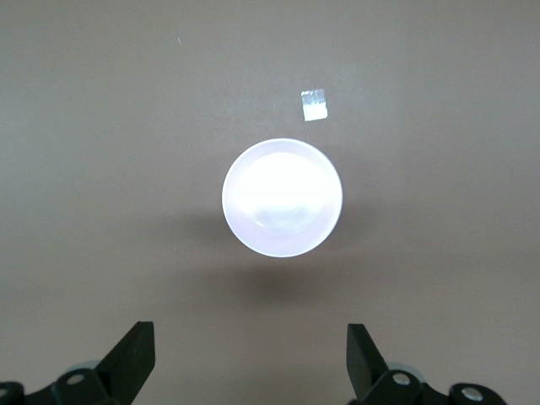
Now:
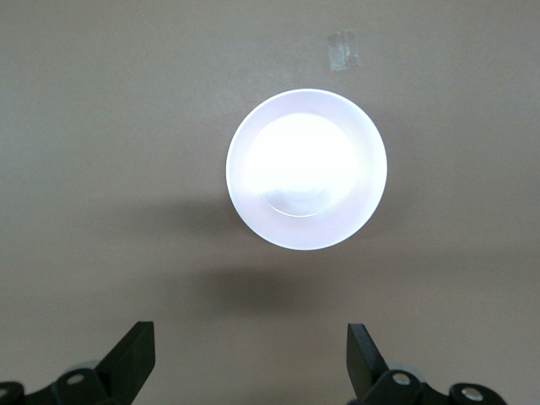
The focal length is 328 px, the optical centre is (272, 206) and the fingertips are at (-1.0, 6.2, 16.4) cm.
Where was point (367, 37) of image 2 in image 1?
[332, 95]
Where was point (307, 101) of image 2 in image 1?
[284, 146]
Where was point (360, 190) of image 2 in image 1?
[326, 211]
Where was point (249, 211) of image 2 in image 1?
[241, 228]
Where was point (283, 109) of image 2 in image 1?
[266, 151]
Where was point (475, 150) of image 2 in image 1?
[420, 181]
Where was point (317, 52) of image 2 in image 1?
[294, 106]
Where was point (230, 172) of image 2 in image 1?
[225, 198]
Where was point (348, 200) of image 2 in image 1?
[317, 219]
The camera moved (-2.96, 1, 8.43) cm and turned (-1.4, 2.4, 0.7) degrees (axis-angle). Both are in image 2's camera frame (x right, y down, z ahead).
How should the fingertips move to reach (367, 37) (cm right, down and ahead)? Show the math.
Match in image 1: (332, 95)
Lens distortion: small
Corrected for the turn = (332, 95) rotated by (1.4, -2.4, -0.7) degrees = (317, 86)
Shift in x = 317 - 367 = -50 px
Pixels from centre = 317 - 272 = 45 px
Depth = (focal length * move right - pixels from centre * move ahead) / shift = (328 * (-2.96) - 45 * 8.43) / (-50) = (-970.88 - 379.35) / (-50) = -1350.23 / (-50) = 27.0 cm
Right of the camera = (x - centre x) * depth / focal length = (367 - 272) * 27.0 / 328 = 7.8 cm
Down from the camera = (y - centre y) * depth / focal length = (37 - 206) * 27.0 / 328 = -13.9 cm
From the fingertips = (right, down, depth) - fingertips = (7.8, -13.9, 27.0) - (-1.0, 6.2, 16.4) = (8.8, -20.1, 10.6) cm
Is that point where the fingertips would close? no
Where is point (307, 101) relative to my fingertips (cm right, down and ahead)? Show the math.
Match in image 1: (284, 146)
Lens distortion: small
Corrected for the turn = (284, 146) rotated by (1.4, -2.4, -0.7) degrees = (269, 138)
Shift in x = 269 - 307 = -38 px
Pixels from centre = 269 - 272 = -3 px
Depth = (focal length * move right - pixels from centre * move ahead) / shift = (328 * (-2.96) - (-3) * 8.43) / (-38) = (-970.88 - (-25.29)) / (-38) = -945.59 / (-38) = 24.9 cm
Right of the camera = (x - centre x) * depth / focal length = (307 - 272) * 24.9 / 328 = 2.7 cm
Down from the camera = (y - centre y) * depth / focal length = (101 - 206) * 24.9 / 328 = -8.0 cm
From the fingertips = (right, down, depth) - fingertips = (2.7, -8.0, 24.9) - (-1.0, 6.2, 16.4) = (3.7, -14.2, 8.5) cm
Is that point where the fingertips would close? no
